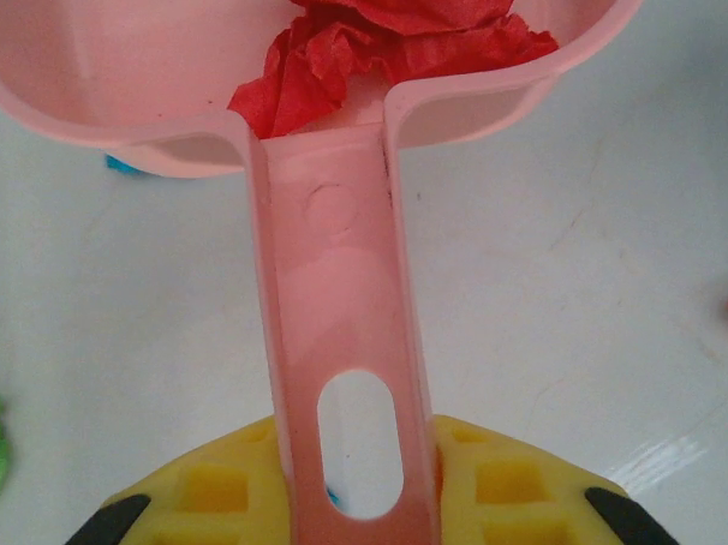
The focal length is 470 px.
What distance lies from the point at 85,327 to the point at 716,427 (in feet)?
1.262

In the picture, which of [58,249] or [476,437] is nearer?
[476,437]

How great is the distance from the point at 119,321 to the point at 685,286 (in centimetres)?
35.4

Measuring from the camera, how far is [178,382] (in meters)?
0.288

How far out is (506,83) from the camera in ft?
0.256

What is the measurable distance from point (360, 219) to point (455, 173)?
0.242 metres

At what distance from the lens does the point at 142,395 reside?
0.287m

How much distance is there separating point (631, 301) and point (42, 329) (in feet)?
1.211

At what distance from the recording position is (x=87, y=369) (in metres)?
0.291

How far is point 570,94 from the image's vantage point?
1.049 feet

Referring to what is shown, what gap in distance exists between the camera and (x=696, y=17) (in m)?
0.329

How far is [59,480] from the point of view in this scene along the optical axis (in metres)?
0.278

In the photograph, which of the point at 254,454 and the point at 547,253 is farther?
the point at 547,253

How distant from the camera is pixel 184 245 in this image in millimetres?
306

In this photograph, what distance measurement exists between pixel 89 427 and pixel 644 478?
32.7 cm

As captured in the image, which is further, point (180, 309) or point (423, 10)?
point (180, 309)

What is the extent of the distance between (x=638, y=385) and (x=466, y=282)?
4.59 inches

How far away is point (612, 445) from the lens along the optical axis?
0.273 meters

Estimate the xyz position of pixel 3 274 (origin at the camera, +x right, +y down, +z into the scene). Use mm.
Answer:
(-237, 1, 305)

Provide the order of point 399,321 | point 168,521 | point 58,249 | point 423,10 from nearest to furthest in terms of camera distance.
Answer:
1. point 168,521
2. point 399,321
3. point 423,10
4. point 58,249

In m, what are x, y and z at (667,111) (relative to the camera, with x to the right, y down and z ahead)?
(0.204, -0.109, 0.315)

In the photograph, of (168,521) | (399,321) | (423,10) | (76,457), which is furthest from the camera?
(76,457)

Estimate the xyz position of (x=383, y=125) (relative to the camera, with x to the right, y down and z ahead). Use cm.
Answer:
(0.3, -2.5, 8.0)
